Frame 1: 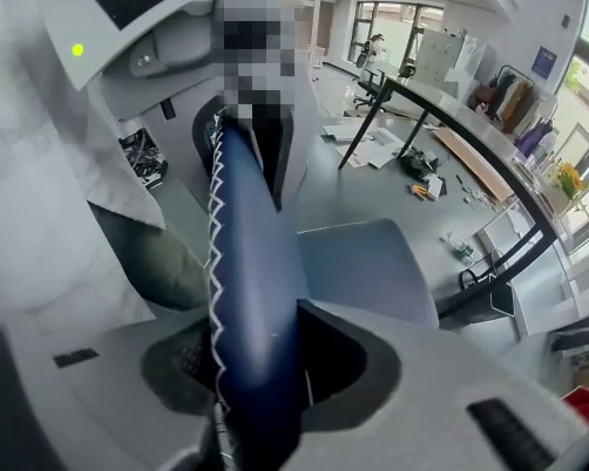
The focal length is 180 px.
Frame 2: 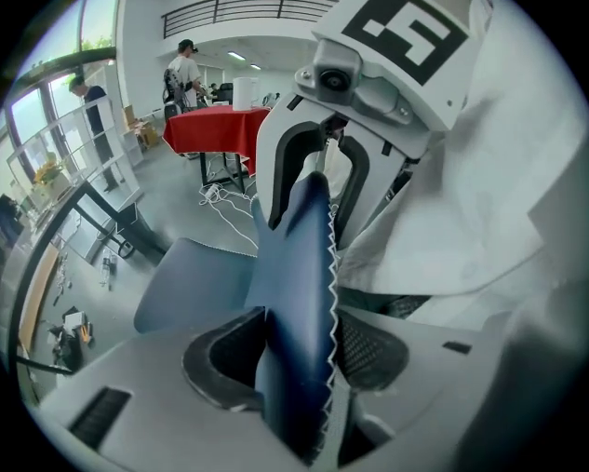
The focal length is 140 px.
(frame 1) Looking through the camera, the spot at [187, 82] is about 5.6 centimetres away.
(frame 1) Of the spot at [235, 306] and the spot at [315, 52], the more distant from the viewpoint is the spot at [315, 52].
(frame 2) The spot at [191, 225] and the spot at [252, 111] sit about 100.4 centimetres from each other.
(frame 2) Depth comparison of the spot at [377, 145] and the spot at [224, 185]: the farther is the spot at [224, 185].
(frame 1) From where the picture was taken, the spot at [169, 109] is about 6.3 centimetres away.
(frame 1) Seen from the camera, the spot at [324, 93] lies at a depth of 288.9 centimetres.
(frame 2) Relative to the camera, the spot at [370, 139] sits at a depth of 7.9 centimetres.
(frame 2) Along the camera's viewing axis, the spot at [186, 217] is 109.0 centimetres out.
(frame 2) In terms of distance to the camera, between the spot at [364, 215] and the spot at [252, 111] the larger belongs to the spot at [252, 111].
